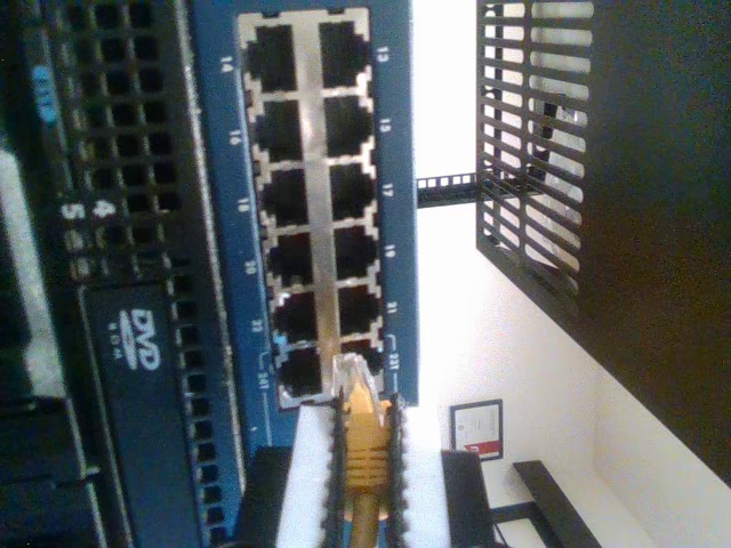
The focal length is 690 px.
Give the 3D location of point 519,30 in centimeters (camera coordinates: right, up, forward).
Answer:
(9.8, 16.2, 47.1)

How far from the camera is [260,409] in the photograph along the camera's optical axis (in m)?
0.161

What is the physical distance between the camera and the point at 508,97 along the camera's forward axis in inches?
20.35

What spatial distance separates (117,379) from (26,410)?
1.8 cm

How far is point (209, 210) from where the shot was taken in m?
0.137

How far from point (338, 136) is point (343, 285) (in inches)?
1.32

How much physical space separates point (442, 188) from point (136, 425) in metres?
0.787

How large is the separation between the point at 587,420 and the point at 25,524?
4.031m

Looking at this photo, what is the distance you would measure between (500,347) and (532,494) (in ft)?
2.930

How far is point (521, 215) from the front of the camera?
1.648ft

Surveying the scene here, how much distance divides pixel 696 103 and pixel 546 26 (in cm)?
15.9

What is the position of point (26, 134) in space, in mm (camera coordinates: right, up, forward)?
(-59, 24, 120)

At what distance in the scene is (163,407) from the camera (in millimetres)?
146

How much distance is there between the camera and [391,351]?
16.4cm

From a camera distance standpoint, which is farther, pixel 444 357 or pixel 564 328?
pixel 444 357

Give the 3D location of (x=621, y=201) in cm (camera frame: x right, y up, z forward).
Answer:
(12.7, 3.6, 35.9)

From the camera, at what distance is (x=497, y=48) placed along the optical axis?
51.8cm

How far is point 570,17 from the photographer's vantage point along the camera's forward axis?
1.296 feet

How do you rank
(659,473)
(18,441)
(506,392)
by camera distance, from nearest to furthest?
(18,441), (659,473), (506,392)

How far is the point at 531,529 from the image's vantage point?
390.4 centimetres

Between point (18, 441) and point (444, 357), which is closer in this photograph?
point (18, 441)

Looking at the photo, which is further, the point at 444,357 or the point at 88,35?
the point at 444,357

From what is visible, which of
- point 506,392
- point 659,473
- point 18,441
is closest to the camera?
point 18,441
